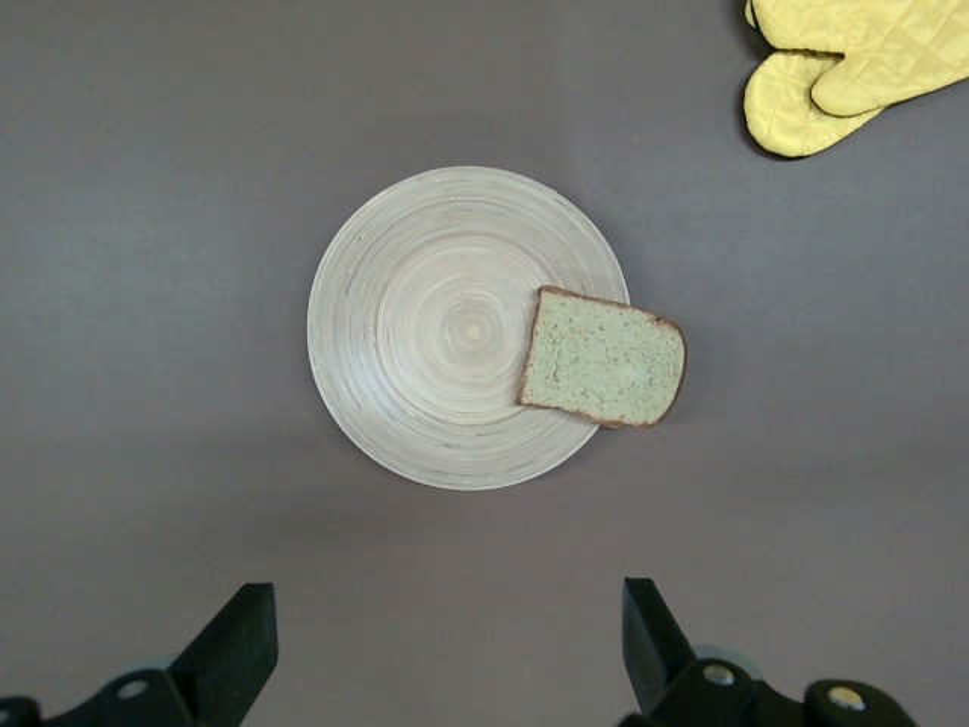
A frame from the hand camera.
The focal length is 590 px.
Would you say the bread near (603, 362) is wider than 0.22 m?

no

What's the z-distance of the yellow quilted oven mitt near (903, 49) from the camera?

0.529 m

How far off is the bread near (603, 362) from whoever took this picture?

0.532 m

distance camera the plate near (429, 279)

0.568 m

